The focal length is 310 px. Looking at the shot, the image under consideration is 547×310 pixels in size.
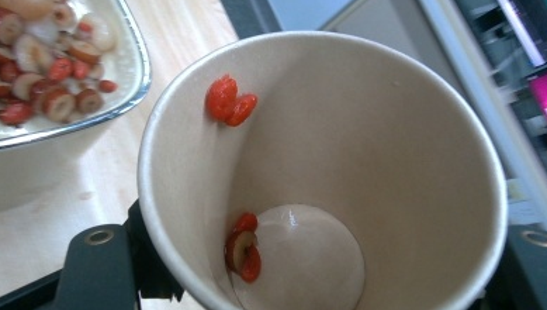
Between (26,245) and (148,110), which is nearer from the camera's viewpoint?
(26,245)

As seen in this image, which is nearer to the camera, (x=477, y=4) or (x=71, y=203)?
(x=71, y=203)

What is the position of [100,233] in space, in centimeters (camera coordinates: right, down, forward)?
(-4.0, 1.8, 6.9)

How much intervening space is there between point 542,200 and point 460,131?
1412 mm

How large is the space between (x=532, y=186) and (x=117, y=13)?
142.7 cm

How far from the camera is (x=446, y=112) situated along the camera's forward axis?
0.265ft

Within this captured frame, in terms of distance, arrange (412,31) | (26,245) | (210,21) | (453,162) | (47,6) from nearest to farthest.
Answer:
(453,162) < (47,6) < (26,245) < (210,21) < (412,31)

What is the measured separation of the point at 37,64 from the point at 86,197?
0.429ft

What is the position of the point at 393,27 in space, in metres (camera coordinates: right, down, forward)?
(0.511, -0.544, 1.306)

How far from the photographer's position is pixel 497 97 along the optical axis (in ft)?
3.855

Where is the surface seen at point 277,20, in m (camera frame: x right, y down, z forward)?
(0.023, -0.712, 1.616)

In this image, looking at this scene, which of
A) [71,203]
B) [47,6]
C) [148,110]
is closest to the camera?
[47,6]

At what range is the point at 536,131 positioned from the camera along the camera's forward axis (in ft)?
4.305

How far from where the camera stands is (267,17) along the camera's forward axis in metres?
1.638

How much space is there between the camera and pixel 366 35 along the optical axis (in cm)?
138.1

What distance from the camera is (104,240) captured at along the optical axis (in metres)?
0.067

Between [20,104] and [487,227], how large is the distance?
18.7cm

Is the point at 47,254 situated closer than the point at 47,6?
No

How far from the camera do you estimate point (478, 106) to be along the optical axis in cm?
115.7

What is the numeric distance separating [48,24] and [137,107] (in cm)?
15.5

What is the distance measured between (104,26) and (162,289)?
17.1 cm

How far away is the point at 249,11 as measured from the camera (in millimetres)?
1597

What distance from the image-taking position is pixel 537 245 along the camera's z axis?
0.063 m
